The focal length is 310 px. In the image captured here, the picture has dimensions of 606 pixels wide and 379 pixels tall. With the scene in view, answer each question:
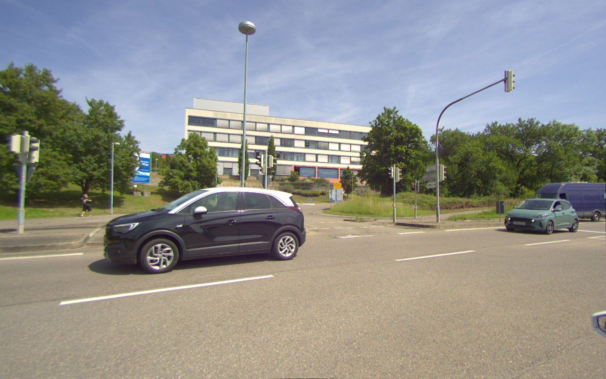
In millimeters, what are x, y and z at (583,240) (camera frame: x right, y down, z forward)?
(9391, 1586, 10482)

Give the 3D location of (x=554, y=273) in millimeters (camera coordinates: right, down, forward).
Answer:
(4818, 1510, 6019)

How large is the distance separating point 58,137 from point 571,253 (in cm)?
3763

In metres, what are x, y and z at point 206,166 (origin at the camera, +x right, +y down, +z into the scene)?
(-14.54, -3.52, 45.76)

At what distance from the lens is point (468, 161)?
40.7 metres

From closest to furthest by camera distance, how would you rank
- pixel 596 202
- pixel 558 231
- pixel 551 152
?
pixel 558 231 → pixel 596 202 → pixel 551 152

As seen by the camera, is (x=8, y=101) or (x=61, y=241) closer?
(x=61, y=241)

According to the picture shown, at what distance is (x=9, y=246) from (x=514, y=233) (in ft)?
52.1

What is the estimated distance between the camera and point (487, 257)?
739 cm

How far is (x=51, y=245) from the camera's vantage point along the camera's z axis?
25.2 feet

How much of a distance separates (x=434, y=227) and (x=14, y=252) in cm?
1423

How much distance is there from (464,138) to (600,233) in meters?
34.3

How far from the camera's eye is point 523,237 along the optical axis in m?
11.0

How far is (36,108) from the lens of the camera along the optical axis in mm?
27561

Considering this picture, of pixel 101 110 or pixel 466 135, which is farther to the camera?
pixel 466 135

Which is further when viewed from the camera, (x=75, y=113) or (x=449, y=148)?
(x=449, y=148)

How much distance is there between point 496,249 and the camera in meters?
8.57

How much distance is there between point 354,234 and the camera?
11.1 metres

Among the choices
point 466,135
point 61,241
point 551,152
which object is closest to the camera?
point 61,241

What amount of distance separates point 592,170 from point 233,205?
63169 millimetres

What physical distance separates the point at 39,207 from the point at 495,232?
1267 inches

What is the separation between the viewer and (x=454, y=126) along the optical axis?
42.7m

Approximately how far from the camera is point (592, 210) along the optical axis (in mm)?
22914
